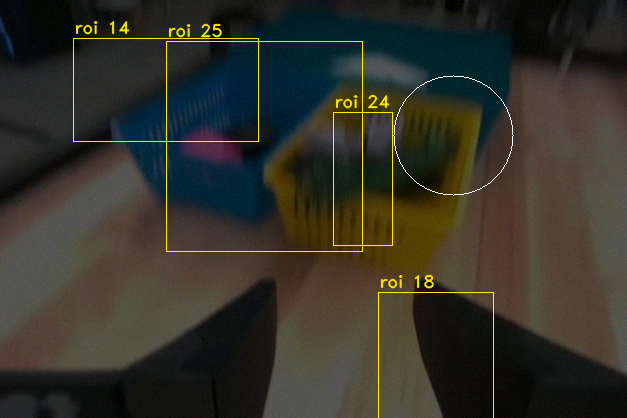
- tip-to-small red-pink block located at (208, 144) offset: left: 4 inches, up: 0 inches, forward: 8 inches
